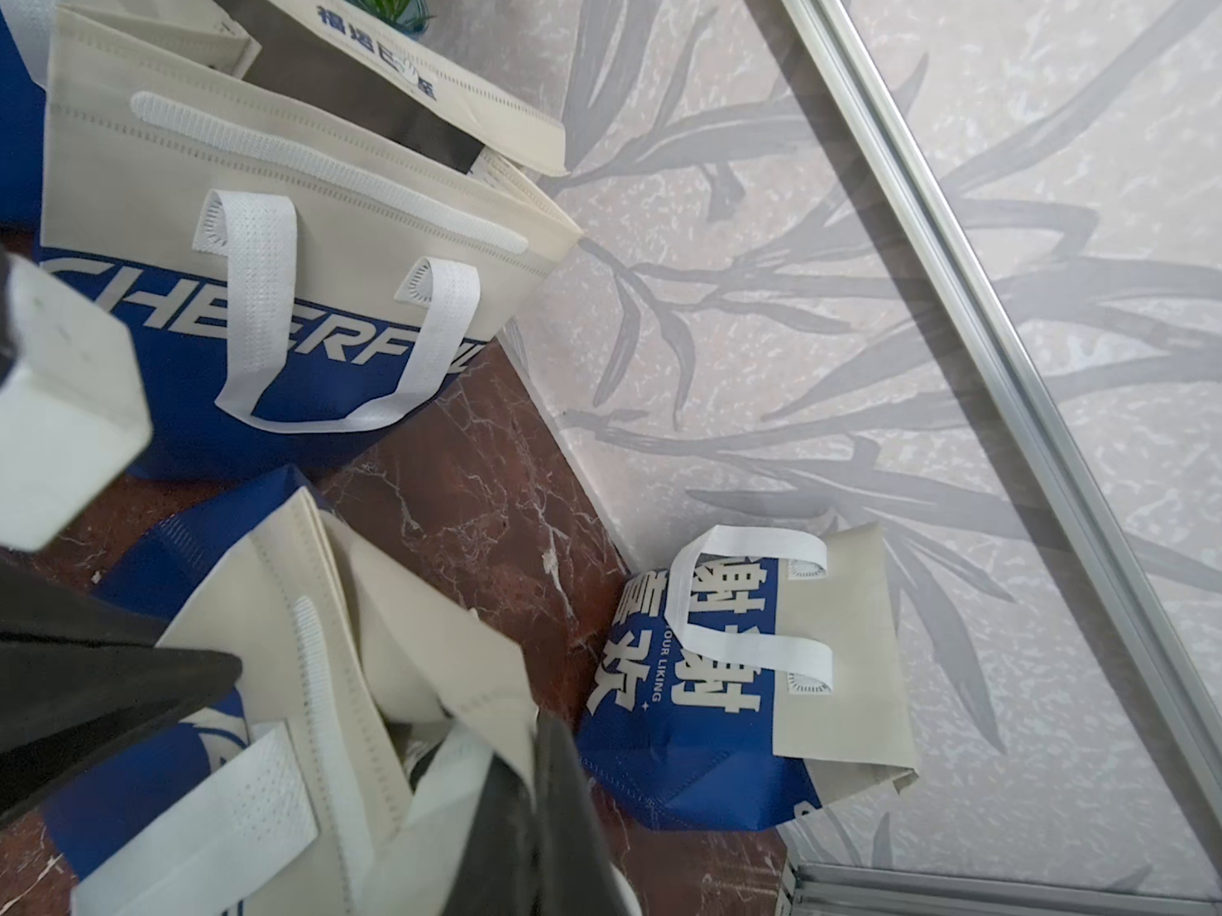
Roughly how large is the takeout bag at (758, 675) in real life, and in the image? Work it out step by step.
Physical size ~ 24.1 cm
Edges: (587, 702), (897, 654)
Size in pixels = sqrt((897 - 587)**2 + (702 - 654)**2) = 314 px
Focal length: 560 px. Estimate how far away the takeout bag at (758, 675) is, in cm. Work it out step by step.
Depth = focal length * physical size / size in pixels = 560 * 24.1 / 314 = 43.0 cm
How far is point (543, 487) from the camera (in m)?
0.594
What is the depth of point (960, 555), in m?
0.498
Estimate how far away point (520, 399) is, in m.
0.620
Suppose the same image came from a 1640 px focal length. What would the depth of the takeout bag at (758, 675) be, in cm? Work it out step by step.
Depth = focal length * physical size / size in pixels = 1640 * 24.1 / 314 = 125.9 cm
